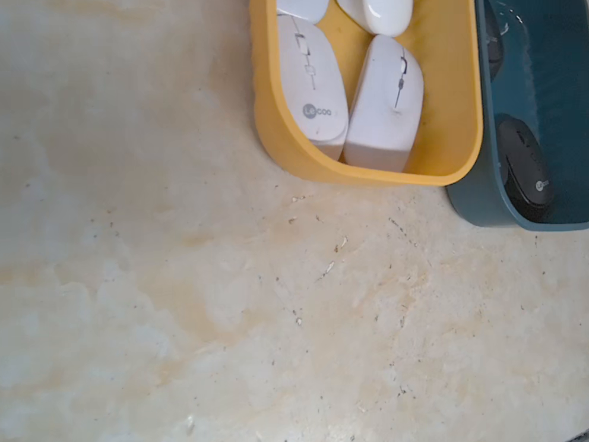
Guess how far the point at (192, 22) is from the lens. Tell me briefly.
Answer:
Looks like 26.4 cm.
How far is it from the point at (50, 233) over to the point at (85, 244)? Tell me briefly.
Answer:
Looks like 1.6 cm.
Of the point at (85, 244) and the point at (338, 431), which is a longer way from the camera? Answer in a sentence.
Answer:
The more distant is the point at (338, 431).
